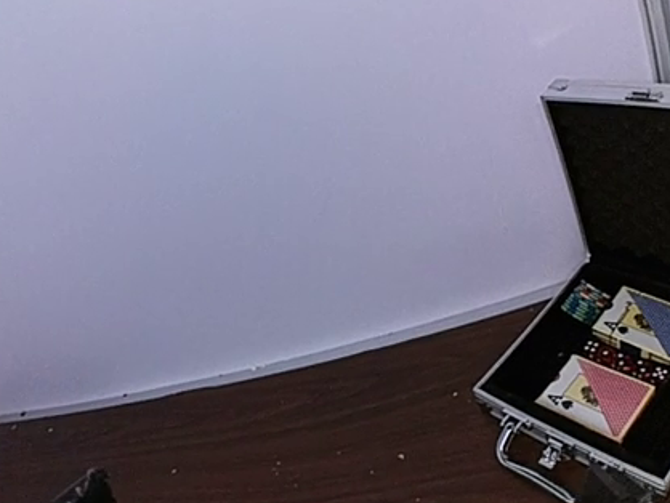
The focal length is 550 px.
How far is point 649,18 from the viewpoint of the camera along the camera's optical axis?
417 mm

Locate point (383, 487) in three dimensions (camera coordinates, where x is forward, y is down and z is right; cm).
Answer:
(47.8, 22.2, 4.5)

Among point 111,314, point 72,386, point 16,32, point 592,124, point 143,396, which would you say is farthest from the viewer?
point 72,386

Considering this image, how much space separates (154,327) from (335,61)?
0.42m

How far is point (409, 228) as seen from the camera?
0.58 m

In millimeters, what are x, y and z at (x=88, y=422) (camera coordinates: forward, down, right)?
(741, 261, -371)

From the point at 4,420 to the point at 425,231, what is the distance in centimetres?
83.6

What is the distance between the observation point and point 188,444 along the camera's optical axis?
24.65 inches

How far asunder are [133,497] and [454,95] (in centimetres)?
57.6

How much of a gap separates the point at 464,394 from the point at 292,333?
23.8cm

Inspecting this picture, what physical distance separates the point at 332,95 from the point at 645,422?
40.7 cm

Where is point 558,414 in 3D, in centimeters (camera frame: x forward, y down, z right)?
(43.1, 14.3, 19.2)

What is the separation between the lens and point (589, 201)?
19.66 inches

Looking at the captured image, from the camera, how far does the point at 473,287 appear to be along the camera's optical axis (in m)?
0.62

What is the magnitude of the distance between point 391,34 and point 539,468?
40.7cm

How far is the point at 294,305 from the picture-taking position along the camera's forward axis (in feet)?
2.14

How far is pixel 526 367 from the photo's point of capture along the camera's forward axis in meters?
0.49

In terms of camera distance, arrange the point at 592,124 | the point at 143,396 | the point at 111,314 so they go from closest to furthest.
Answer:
the point at 592,124, the point at 111,314, the point at 143,396

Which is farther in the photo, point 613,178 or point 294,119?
point 294,119

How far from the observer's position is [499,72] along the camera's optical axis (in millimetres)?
477

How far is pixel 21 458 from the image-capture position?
28.57 inches

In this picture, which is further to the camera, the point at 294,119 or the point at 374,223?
the point at 374,223
